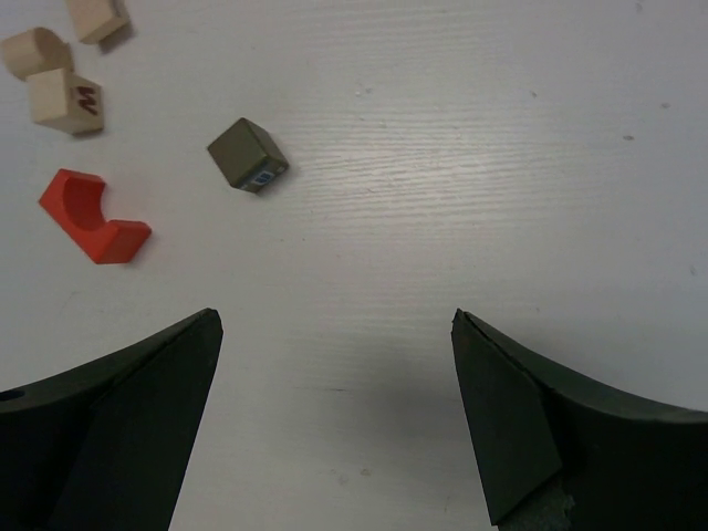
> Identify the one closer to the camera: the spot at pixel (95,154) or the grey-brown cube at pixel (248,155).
The grey-brown cube at pixel (248,155).
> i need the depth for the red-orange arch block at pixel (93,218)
0.289 meters.
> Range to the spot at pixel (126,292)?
0.296 meters.
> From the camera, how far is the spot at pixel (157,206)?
0.287 meters.
